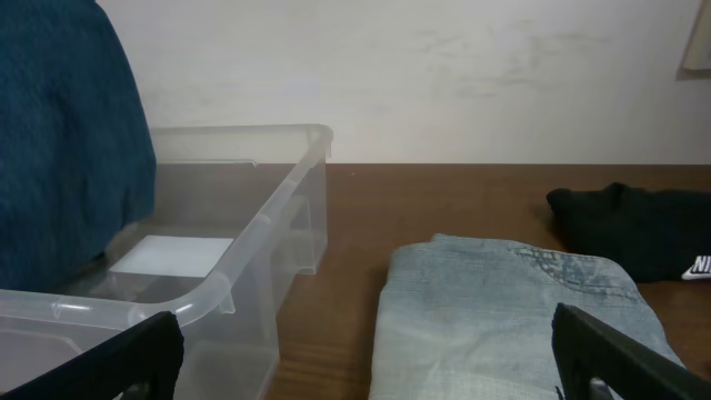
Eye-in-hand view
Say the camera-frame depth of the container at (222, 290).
186 millimeters
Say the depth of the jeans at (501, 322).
255 millimeters
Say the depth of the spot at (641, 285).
337 millimeters
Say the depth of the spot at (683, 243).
340 millimeters
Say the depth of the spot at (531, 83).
535 millimeters
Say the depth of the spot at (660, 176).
525 millimeters
